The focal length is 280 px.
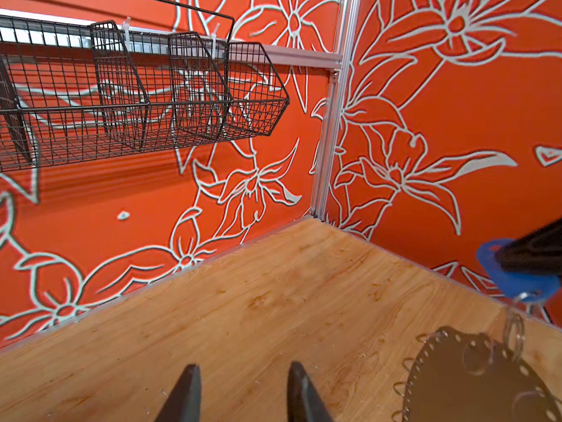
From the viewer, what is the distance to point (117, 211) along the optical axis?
0.456m

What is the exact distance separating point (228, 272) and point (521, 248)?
48.5cm

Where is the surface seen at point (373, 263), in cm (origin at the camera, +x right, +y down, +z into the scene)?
(20.3, 11.2, 67.7)

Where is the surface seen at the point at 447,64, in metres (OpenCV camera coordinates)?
(0.335, -0.282, 0.643)

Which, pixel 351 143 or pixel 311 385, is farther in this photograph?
pixel 351 143

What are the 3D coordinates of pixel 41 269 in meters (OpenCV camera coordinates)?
(-0.372, 0.086, 0.391)

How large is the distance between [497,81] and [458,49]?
0.308 feet

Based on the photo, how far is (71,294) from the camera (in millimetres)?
435

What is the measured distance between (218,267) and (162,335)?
19.3 centimetres

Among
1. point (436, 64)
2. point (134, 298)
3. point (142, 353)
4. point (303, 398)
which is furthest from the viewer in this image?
point (436, 64)

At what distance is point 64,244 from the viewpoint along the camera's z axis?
40.6 centimetres

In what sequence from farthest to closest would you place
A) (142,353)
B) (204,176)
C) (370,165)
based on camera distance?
1. (370,165)
2. (204,176)
3. (142,353)

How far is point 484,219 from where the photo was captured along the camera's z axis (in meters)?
0.666

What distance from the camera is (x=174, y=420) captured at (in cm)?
6.5

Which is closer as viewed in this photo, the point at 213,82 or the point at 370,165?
the point at 213,82

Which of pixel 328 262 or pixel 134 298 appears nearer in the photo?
pixel 134 298

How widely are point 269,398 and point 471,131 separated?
0.615 meters

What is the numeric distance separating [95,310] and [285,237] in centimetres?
44.9

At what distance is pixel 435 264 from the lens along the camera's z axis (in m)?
0.750

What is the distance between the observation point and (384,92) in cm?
73.2

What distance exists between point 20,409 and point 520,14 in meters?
0.942

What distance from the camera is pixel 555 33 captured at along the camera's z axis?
1.776 ft

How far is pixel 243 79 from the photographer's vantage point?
0.568 metres
